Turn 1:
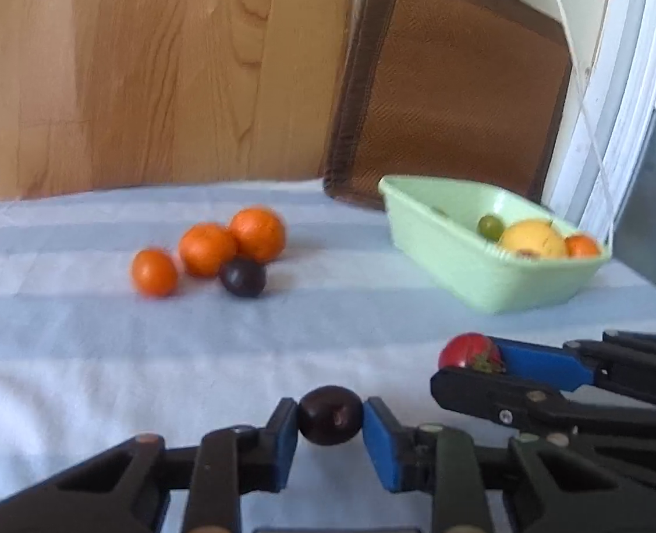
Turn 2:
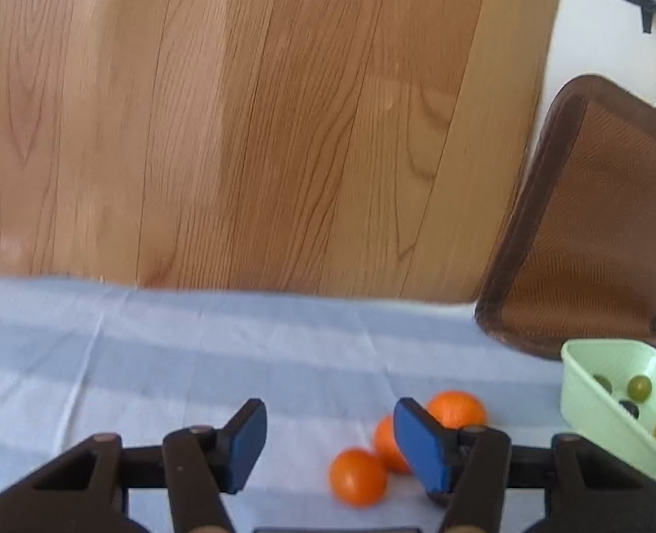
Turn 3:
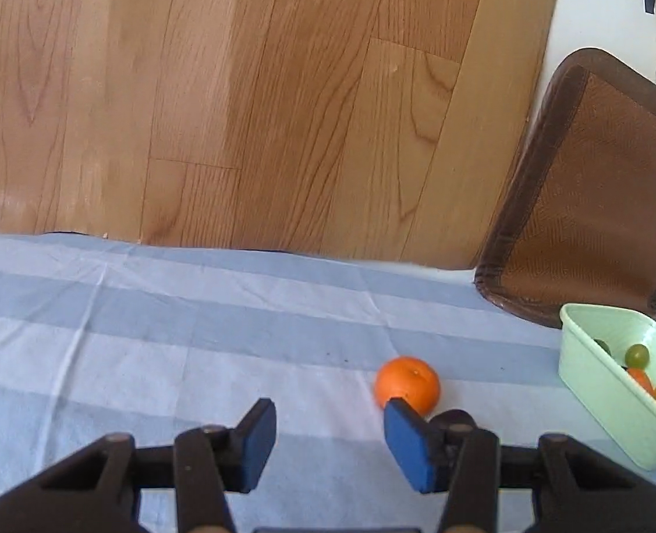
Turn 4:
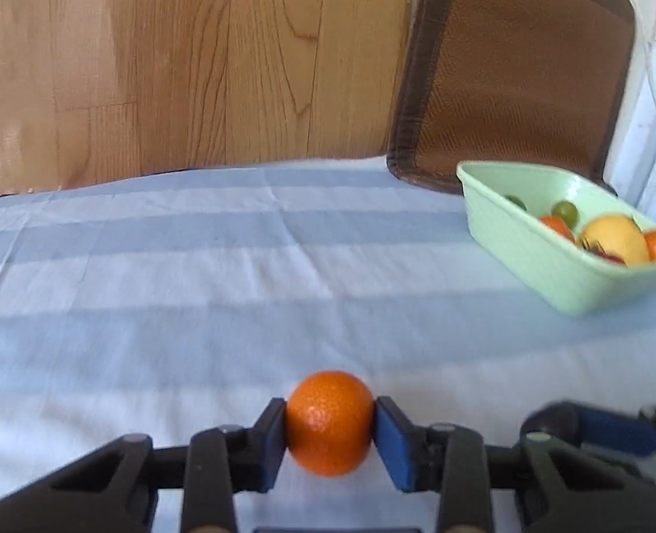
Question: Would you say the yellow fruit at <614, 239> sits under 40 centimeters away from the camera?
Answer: Yep.

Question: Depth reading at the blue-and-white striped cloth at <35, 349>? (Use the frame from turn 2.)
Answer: It's roughly 25.3 centimeters from the lens.

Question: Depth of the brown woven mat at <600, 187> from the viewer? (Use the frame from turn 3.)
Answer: Roughly 43.6 centimeters from the viewpoint.

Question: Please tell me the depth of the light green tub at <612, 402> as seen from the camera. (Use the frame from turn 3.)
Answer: The light green tub at <612, 402> sits about 26.0 centimeters away.

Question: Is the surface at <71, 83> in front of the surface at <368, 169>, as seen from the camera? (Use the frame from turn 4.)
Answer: Yep.

